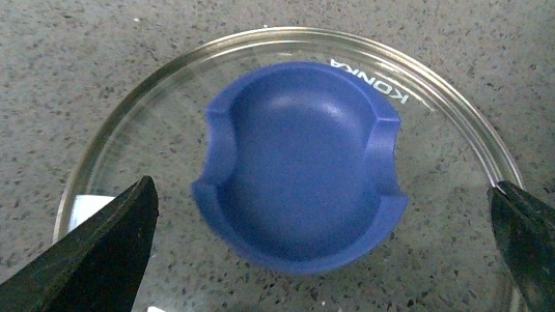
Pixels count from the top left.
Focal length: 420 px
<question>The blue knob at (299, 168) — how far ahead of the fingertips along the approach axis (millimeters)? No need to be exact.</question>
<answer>12</answer>
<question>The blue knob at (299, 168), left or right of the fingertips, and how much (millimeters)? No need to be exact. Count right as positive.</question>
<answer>-4</answer>
